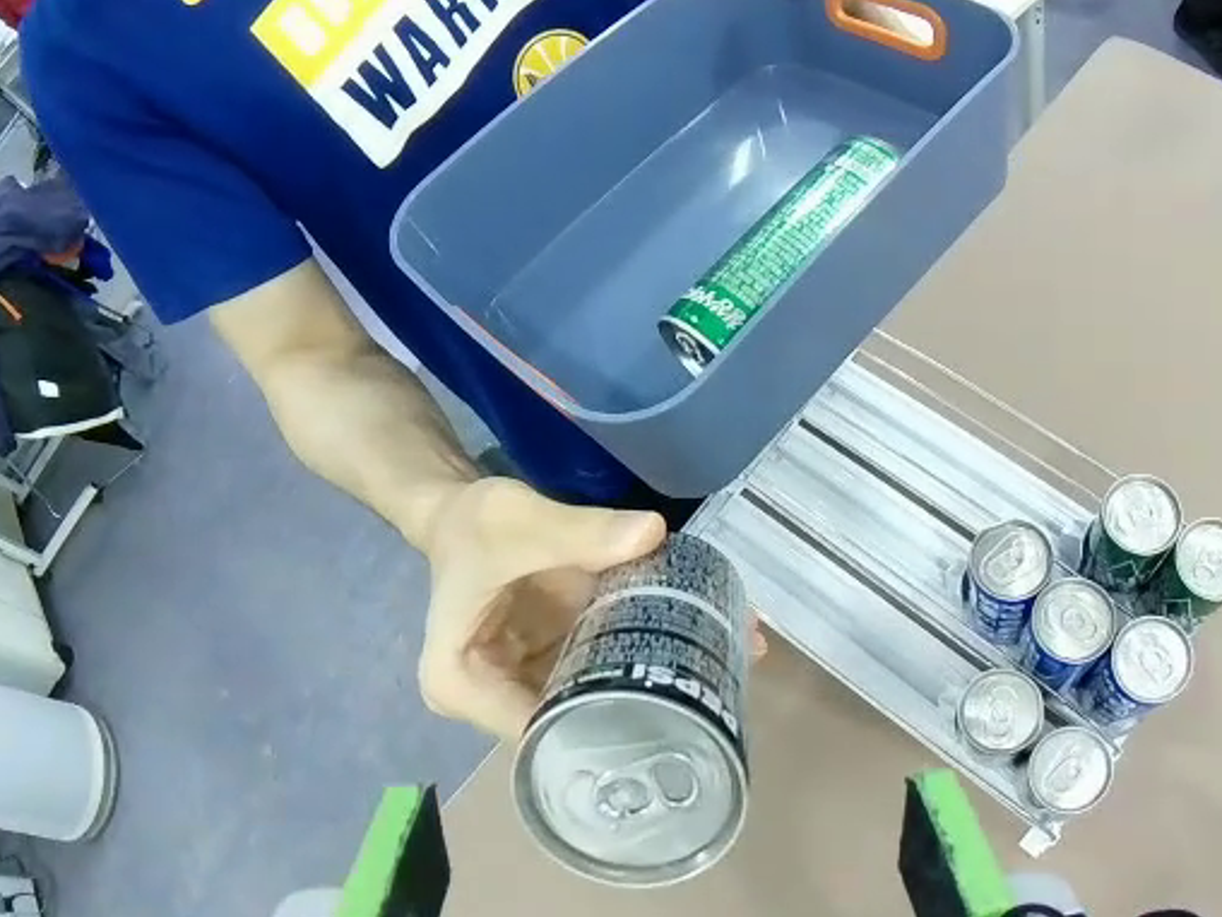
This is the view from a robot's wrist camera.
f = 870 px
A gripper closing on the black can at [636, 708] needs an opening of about 0.045 m.
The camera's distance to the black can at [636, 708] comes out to 0.182 m.
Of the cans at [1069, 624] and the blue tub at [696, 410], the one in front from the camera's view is the blue tub.
